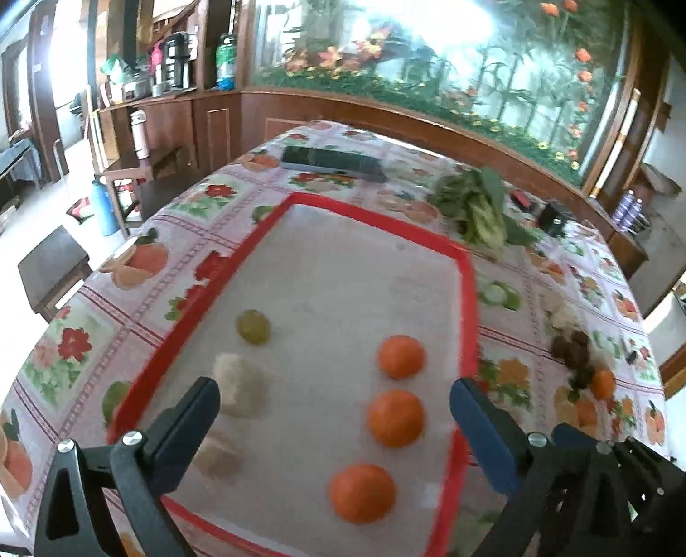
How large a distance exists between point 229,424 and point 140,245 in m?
0.204

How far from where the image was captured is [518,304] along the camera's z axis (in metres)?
0.274

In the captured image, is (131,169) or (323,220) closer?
(323,220)

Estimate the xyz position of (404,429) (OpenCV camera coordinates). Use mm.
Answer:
(36, 86, 142)

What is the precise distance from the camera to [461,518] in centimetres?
12.3

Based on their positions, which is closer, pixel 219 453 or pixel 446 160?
pixel 219 453

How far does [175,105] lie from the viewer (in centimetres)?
96.9

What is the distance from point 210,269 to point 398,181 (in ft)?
1.041

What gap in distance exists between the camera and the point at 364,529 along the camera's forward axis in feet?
0.376

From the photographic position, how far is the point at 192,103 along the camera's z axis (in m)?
0.979

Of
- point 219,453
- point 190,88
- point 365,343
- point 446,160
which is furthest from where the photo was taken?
point 190,88

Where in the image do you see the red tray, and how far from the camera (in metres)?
[467,312], 0.223 metres

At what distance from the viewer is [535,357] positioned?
227 millimetres

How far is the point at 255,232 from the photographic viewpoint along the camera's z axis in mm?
241

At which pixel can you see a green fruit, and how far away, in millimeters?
(252, 325), 184 millimeters

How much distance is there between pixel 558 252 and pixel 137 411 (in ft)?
1.978

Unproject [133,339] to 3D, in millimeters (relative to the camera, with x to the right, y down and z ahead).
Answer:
(-163, 45, 168)

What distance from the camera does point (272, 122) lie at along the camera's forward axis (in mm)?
1165

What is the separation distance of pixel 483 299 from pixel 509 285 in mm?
58
